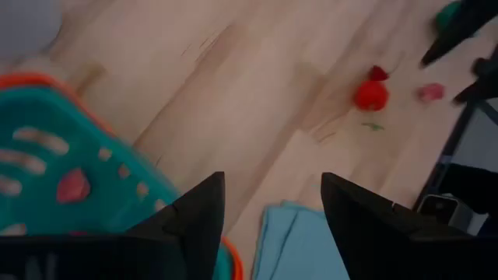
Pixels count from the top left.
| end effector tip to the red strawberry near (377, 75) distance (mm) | 286 |
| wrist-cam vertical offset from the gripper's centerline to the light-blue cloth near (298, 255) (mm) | down by 163 |
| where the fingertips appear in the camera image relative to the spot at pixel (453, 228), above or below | above |
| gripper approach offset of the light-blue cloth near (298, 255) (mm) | 128 |
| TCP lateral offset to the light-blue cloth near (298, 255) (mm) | right by 44 |
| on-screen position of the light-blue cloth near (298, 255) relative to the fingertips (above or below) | below |
